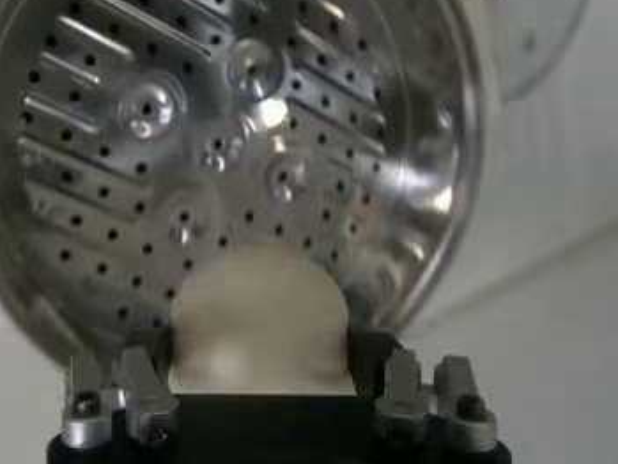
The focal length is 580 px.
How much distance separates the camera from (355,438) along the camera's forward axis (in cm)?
15.5

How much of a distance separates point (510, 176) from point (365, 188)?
312mm

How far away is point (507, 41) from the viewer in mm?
618

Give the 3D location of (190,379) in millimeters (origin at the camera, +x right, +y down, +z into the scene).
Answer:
(-46, 56, 220)

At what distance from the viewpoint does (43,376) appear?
50.2 centimetres

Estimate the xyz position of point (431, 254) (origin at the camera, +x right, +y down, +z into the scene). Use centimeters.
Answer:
(7.4, 1.3, 37.1)

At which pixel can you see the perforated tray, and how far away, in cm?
(216, 158), 36.6 cm

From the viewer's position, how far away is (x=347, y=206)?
1.352 feet

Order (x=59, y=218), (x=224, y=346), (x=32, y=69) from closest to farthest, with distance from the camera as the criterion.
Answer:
(x=224, y=346) < (x=32, y=69) < (x=59, y=218)

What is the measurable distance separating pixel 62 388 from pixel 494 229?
48.3 centimetres

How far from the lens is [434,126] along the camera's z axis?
0.390 metres

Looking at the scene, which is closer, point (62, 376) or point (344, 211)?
point (344, 211)

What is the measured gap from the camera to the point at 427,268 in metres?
0.371

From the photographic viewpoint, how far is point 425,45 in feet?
1.224

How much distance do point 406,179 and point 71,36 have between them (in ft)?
0.774

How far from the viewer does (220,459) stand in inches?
5.48

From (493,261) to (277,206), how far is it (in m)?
0.380

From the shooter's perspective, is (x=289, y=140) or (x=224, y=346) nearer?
(x=224, y=346)
